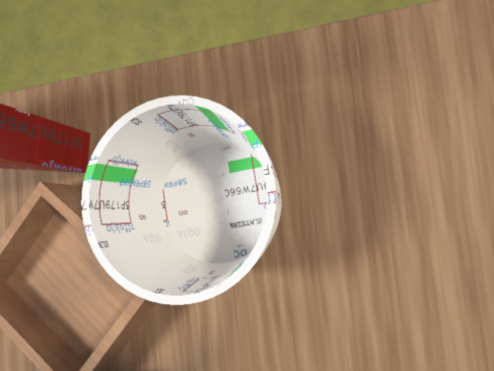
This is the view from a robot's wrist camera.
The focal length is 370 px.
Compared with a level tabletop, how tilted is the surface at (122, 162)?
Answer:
84 deg.
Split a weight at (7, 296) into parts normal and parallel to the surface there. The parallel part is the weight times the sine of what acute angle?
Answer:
90 deg.
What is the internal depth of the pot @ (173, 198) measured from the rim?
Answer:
2.7 in.
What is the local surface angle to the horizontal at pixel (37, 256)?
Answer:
0 deg.
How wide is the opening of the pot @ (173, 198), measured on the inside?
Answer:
4.0 in.
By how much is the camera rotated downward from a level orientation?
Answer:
75 deg.
